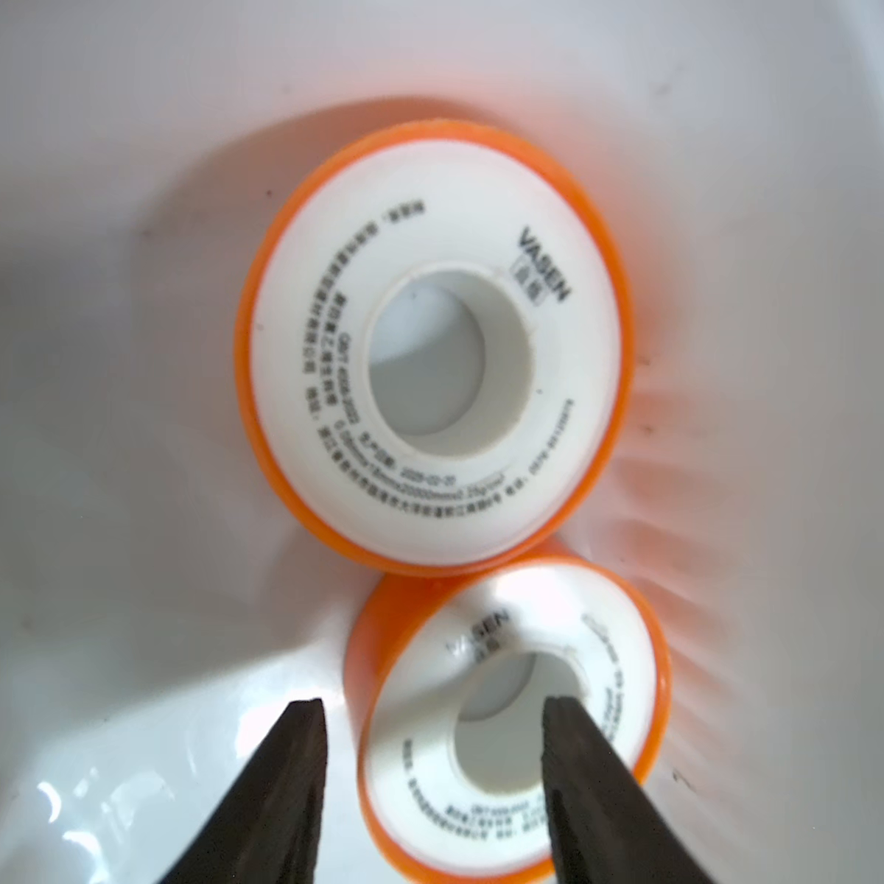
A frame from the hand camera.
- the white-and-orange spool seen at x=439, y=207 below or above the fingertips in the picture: above
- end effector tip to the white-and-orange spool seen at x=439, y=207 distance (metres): 0.09
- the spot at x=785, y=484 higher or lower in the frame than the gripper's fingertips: higher
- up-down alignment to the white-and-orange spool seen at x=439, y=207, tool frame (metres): up: 0.08
